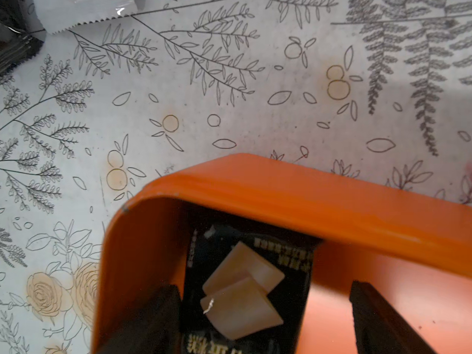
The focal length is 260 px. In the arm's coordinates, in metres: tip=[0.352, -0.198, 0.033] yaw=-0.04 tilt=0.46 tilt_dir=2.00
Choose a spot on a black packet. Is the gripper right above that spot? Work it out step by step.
Black packet: pixel (260, 353)
Where the gripper would land: (261, 294)
Error right in the picture: about 0.002 m
Error up in the picture: about -0.014 m
Picture right, in the arm's axes = (cos(yaw), sin(yaw)) = (cos(-0.04), sin(-0.04)) = (0.999, -0.040)
Picture up, in the arm's axes = (-sin(yaw), cos(yaw)) = (0.040, 0.999)
Move = error right * picture right + error up * picture up = 0.002 * (0.999, -0.040) + (-0.014) * (0.040, 0.999) = (0.001, -0.014) m
Target = tip + move = (0.352, -0.198) + (0.001, -0.014) = (0.353, -0.212) m
Distance to move = sqrt(0.001^2 + (-0.014)^2) = 0.014 m
Lined up (within 0.02 m)? 0.014 < 0.02, so yes
